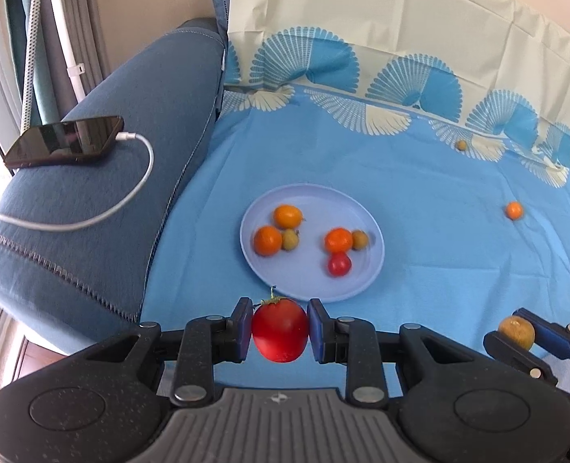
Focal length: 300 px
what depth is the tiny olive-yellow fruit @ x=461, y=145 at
59 centimetres, roughly.

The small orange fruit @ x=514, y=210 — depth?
Roughly 47 centimetres.

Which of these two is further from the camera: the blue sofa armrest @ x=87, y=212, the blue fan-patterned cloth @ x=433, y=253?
The blue fan-patterned cloth is the farther one.

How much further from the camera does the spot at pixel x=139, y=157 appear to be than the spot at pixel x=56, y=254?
By about 9 centimetres.

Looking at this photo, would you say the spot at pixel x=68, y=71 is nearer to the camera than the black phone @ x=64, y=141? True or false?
false

